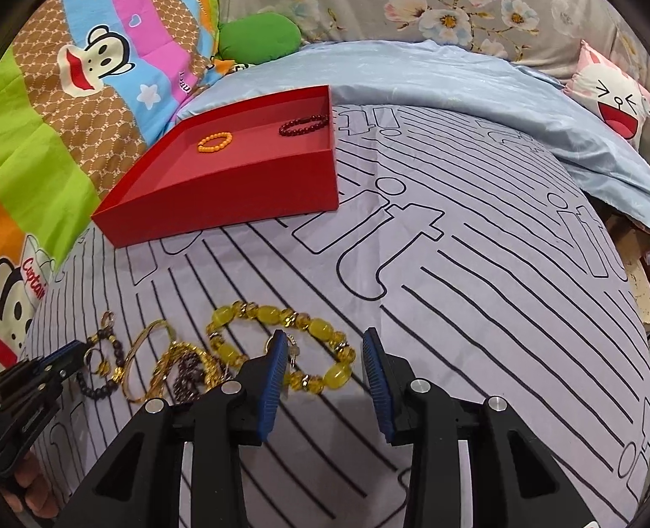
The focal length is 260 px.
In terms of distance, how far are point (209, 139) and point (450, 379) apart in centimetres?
42.6

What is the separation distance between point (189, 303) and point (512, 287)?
21.2 cm

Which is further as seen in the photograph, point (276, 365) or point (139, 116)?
point (139, 116)

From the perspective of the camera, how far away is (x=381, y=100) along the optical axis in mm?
345

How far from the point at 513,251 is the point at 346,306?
0.12 metres

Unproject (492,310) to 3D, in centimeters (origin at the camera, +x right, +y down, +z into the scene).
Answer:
(9.6, 2.6, 12.7)

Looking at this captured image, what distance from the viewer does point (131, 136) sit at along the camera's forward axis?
340 millimetres

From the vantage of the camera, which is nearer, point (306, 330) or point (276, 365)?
point (276, 365)

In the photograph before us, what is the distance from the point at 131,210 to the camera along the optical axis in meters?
0.18

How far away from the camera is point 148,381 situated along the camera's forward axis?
128mm

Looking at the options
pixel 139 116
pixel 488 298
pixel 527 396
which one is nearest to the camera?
pixel 527 396

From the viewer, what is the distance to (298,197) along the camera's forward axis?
0.594 feet

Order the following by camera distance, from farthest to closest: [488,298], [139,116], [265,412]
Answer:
[139,116]
[488,298]
[265,412]

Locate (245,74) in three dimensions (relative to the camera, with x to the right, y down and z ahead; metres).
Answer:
(-0.231, -0.555, 0.593)

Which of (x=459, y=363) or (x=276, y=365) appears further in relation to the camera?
(x=459, y=363)

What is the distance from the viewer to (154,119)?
387mm

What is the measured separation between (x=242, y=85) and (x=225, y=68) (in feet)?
1.22

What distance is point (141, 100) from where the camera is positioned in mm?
340

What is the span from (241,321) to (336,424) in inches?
3.18

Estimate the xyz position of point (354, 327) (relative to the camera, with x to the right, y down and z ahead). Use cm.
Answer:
(1.6, 3.4, 13.6)

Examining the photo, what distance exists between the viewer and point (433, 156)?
0.23 m

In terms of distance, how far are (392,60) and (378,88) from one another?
314 mm

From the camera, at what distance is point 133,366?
5.33 inches
